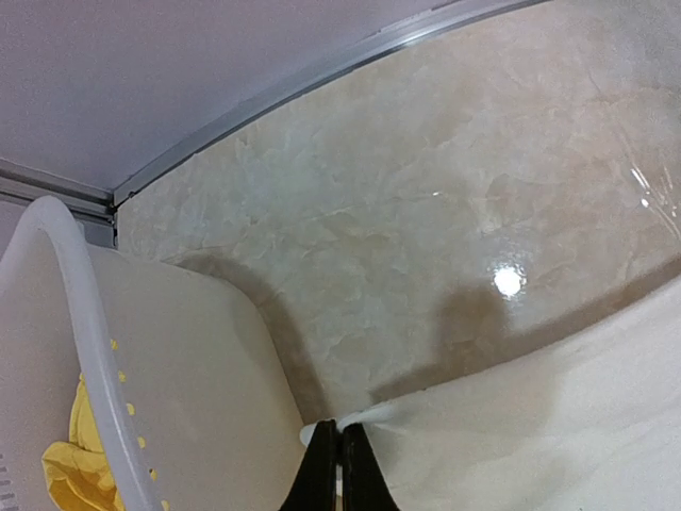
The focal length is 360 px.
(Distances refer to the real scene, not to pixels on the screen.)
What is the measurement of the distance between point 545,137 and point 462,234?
7.8 cm

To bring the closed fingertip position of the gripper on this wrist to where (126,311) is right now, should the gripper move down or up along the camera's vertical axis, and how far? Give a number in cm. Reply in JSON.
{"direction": "up", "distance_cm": 2.8}

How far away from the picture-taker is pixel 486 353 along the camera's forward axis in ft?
0.589

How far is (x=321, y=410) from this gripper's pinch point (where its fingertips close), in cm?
13.0

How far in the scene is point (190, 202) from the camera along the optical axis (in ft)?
0.940

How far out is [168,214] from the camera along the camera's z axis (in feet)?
0.973

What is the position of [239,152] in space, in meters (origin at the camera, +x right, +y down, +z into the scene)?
(-0.077, -0.077, 0.272)

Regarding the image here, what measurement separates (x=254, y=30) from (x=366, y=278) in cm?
19.2

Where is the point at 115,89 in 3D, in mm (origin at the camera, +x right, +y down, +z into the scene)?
(-178, -128, 233)

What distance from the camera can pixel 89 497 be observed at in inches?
7.19

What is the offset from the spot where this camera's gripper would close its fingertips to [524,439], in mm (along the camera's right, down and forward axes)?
(85, 34, 43)

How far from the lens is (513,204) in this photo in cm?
18.5

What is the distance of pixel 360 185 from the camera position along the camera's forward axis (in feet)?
0.739

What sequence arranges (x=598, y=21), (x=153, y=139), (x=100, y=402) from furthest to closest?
1. (x=153, y=139)
2. (x=598, y=21)
3. (x=100, y=402)

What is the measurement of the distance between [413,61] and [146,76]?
0.201 metres

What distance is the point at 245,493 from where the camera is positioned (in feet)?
0.405

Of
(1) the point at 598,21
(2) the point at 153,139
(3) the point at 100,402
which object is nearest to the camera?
(3) the point at 100,402

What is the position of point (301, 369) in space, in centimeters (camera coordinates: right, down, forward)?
(-2.3, 7.6, 22.3)

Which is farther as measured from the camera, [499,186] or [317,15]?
[317,15]

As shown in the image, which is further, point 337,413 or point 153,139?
point 153,139

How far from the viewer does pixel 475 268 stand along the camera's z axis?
189mm

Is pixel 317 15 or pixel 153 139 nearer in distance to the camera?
pixel 317 15

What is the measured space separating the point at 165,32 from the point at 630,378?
1.124 ft

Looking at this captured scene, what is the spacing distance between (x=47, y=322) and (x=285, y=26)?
11.55 inches

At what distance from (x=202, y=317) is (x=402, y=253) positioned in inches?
4.59

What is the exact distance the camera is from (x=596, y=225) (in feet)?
0.536

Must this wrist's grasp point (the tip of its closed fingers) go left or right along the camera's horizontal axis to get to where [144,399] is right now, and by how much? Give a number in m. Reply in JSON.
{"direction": "left", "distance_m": 0.069}
